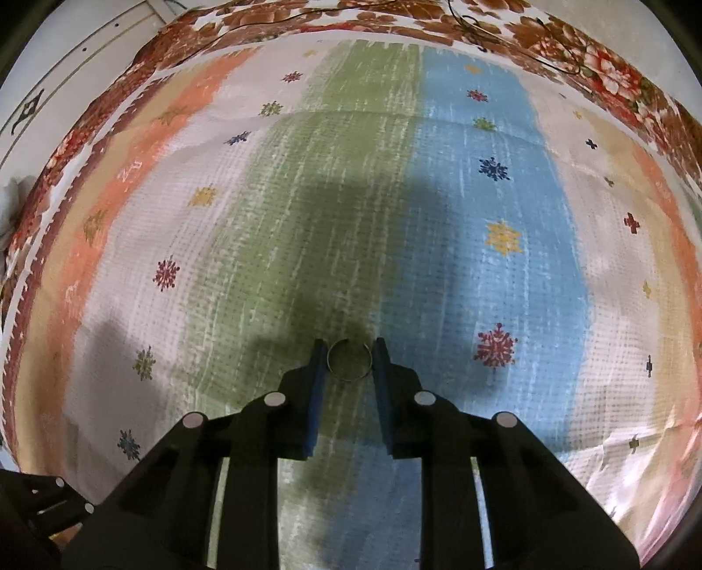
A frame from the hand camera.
Prompt: How far away from the viewer does point (x=405, y=115) sit?
Response: 17.7 cm

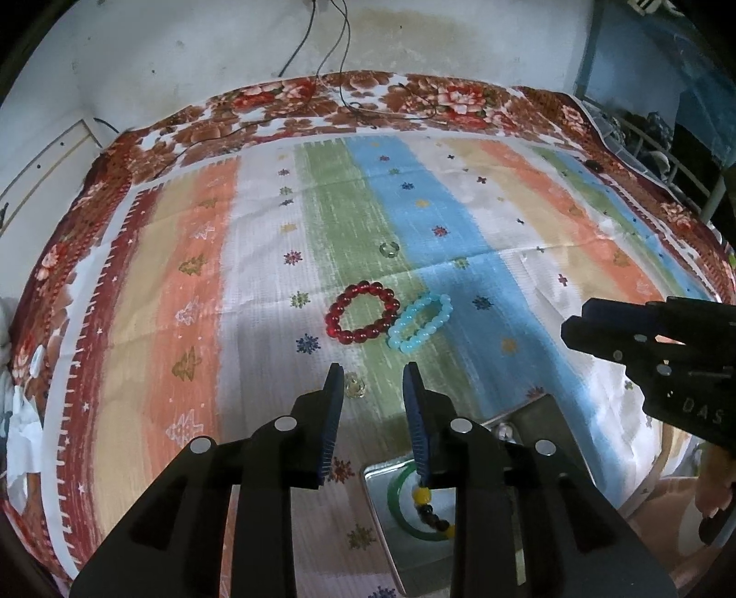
Prompt: How far away from the viewer does point (x=572, y=295) sit?
Response: 30.6 cm

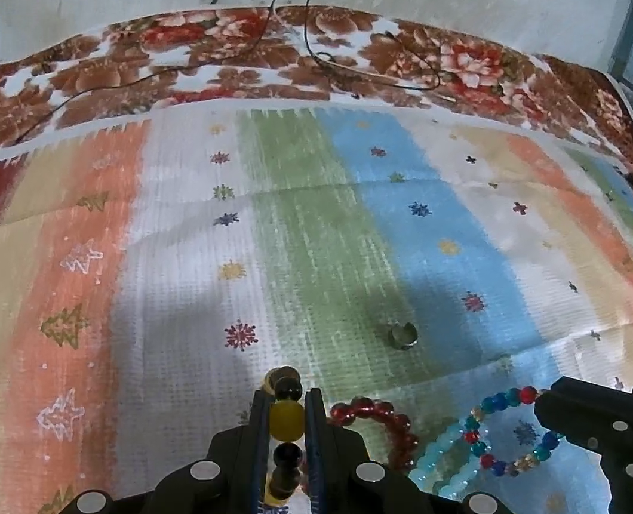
Prompt: How far away from the viewer does point (x=189, y=483) sit?
Response: 6.2 cm

